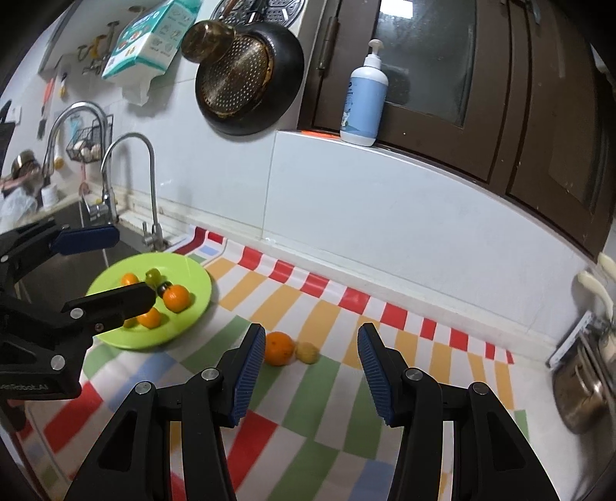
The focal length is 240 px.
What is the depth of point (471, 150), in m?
0.304
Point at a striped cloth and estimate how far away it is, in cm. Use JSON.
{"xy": [313, 437], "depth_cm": 19.8}
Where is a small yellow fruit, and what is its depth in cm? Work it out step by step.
Position in the image: (307, 352)
Edge pixels: (295, 350), (319, 356)
Apparent size = sqrt((319 - 295)^2 + (356 - 350)^2) = 25 px
Actual size ≈ 3.0 cm
Depth = focal length * actual size / apparent size = 240 * 3.0 / 25 = 28.8 cm
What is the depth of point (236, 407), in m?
0.068
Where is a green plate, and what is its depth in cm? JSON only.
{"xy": [180, 270], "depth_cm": 36.4}
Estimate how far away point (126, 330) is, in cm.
23.7
